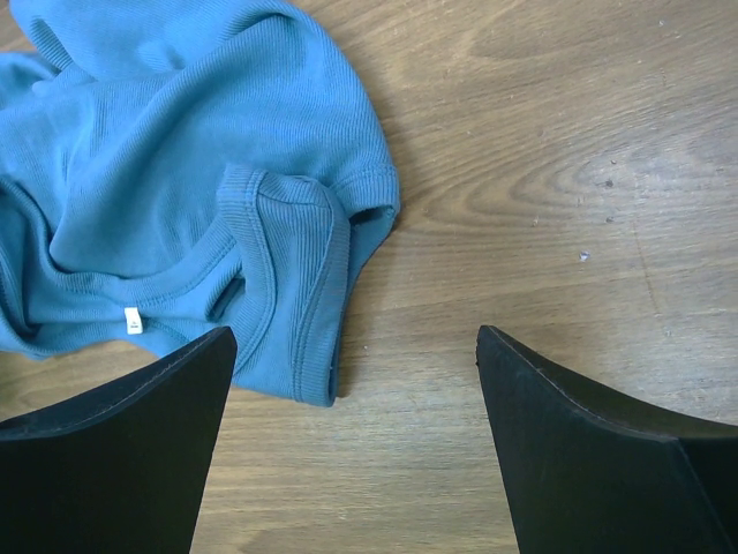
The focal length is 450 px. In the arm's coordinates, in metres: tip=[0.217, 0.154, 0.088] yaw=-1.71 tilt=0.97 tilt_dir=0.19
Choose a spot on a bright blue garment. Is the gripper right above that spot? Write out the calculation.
Bright blue garment: pixel (198, 176)
Going straight down, the gripper lands at: (425, 323)
Gap right in the picture ≈ -0.122 m
Gap up in the picture ≈ 0.079 m
Picture right, in the arm's axes = (cos(yaw), sin(yaw)) = (cos(-1.71), sin(-1.71)) = (-0.139, -0.990)
Picture up, in the arm's axes = (-sin(yaw), cos(yaw)) = (0.990, -0.139)
Move = gap right × picture right + gap up × picture up = -0.122 × (-0.139, -0.990) + 0.079 × (0.990, -0.139) = (0.095, 0.110) m
New position = tip + move = (0.217, 0.154) + (0.095, 0.110) = (0.312, 0.264) m
Distance to move = √(0.095² + 0.110²) = 0.145 m
Lined up (within 0.02 m)? 0.145 ≥ 0.02, so no
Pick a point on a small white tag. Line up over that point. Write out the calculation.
Small white tag: pixel (134, 326)
Going straight down, the gripper lands at: (425, 323)
Gap right in the picture ≈ -0.179 m
Gap up in the picture ≈ -0.005 m
Picture right, in the arm's axes = (cos(yaw), sin(yaw)) = (cos(-1.71), sin(-1.71)) = (-0.139, -0.990)
Picture up, in the arm's axes = (-sin(yaw), cos(yaw)) = (0.990, -0.139)
Move = gap right × picture right + gap up × picture up = -0.179 × (-0.139, -0.990) + (-0.005) × (0.990, -0.139) = (0.020, 0.178) m
New position = tip + move = (0.217, 0.154) + (0.020, 0.178) = (0.237, 0.332) m
Distance to move = √(0.020² + 0.178²) = 0.179 m
Lined up already (within 0.02 m)? 0.179 ≥ 0.02, so no
